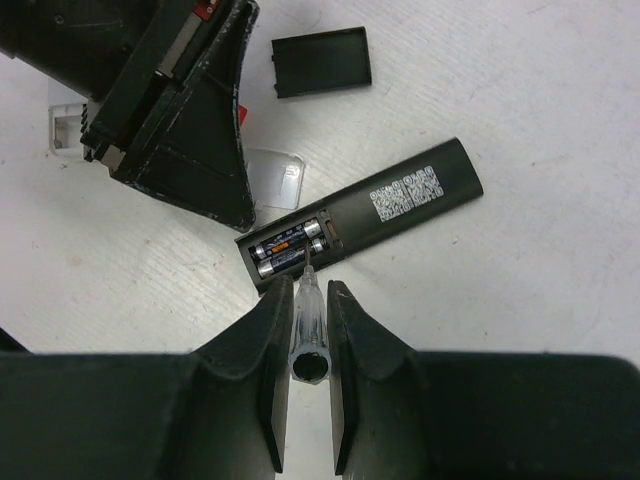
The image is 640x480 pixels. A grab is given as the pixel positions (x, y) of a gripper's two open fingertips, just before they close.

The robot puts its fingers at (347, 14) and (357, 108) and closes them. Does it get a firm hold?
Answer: Yes

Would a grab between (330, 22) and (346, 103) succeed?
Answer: Yes

